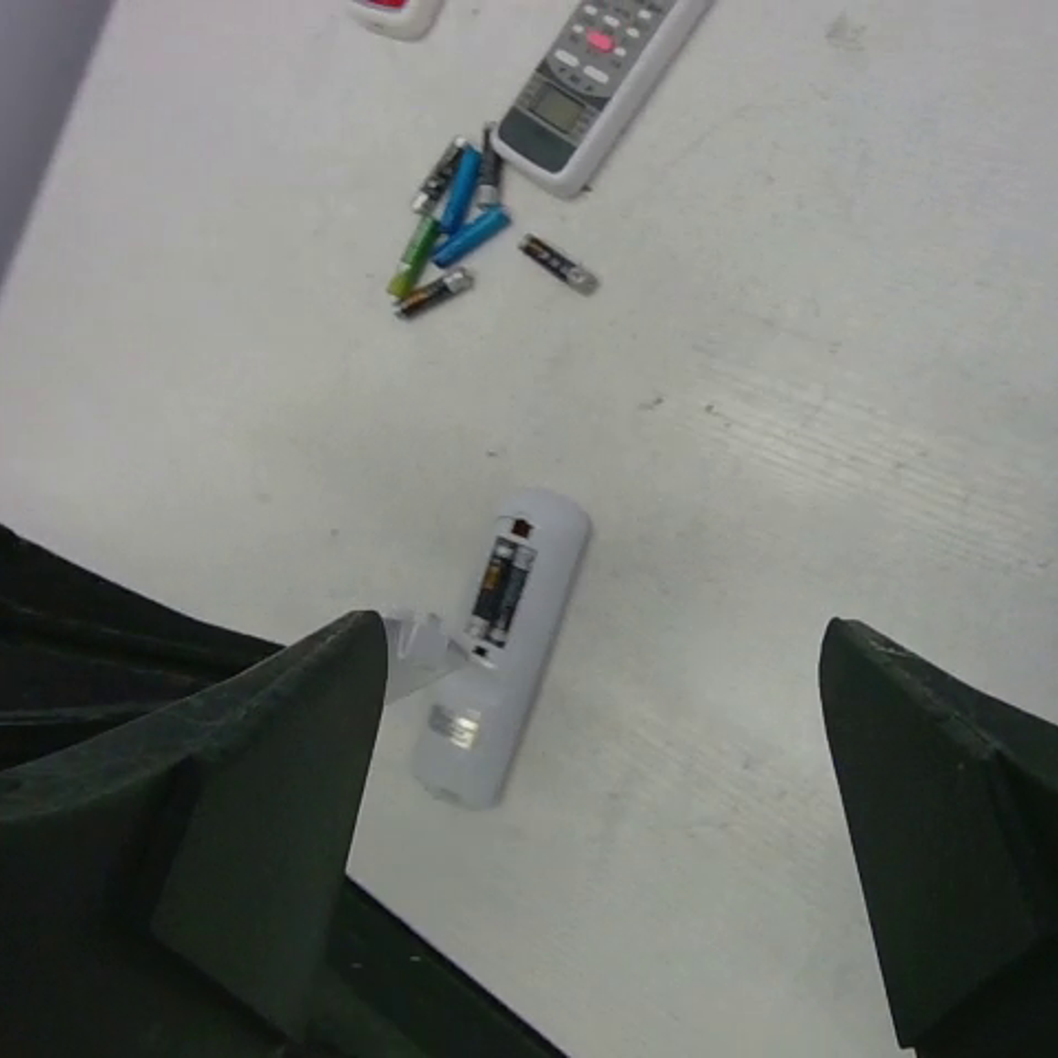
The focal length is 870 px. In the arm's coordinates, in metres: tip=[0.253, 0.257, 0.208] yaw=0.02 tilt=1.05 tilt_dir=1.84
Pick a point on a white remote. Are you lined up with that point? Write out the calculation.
White remote: pixel (613, 49)
Going straight down, the gripper lands at: (817, 641)
Gap right in the picture: about -0.079 m
Gap up in the picture: about 0.263 m
Picture right, in the arm's axes = (cos(yaw), sin(yaw)) = (cos(0.02), sin(0.02)) = (1.000, 0.020)
Picture up, in the arm's axes = (-sin(yaw), cos(yaw)) = (-0.020, 1.000)
Move = gap right * picture right + gap up * picture up = -0.079 * (1.000, 0.020) + 0.263 * (-0.020, 1.000) = (-0.084, 0.261) m
Goal = tip + move = (0.253, 0.257) + (-0.084, 0.261) = (0.169, 0.518) m
Length of the move = sqrt((-0.084)^2 + 0.261^2) = 0.274 m
Lined up (within 0.02 m)? 0.274 >= 0.02, so no
